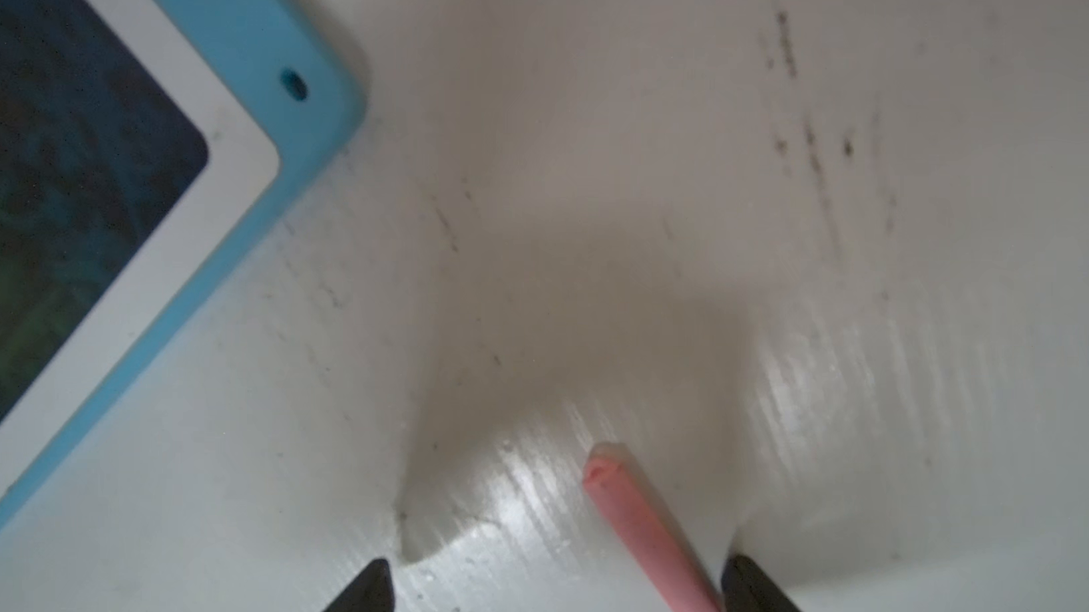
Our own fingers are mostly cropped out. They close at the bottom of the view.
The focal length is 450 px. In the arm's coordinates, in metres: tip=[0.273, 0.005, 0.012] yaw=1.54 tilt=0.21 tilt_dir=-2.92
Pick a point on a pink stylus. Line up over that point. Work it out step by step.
Pink stylus: pixel (653, 535)
Where the gripper would land: (552, 578)
Error right in the picture ≈ 0.021 m
Error up in the picture ≈ 0.013 m
Picture right, in the arm's axes = (cos(yaw), sin(yaw)) = (cos(1.54), sin(1.54)) = (0.031, 1.000)
Picture up, in the arm's axes = (-sin(yaw), cos(yaw)) = (-1.000, 0.031)
Move = error right * picture right + error up * picture up = 0.021 * (0.031, 1.000) + 0.013 * (-1.000, 0.031) = (-0.012, 0.021) m
Goal = tip + move = (0.273, 0.005) + (-0.012, 0.021) = (0.261, 0.026) m
Distance to move = sqrt((-0.012)^2 + 0.021^2) = 0.024 m
Lined up already (within 0.02 m)? 0.024 >= 0.02, so no
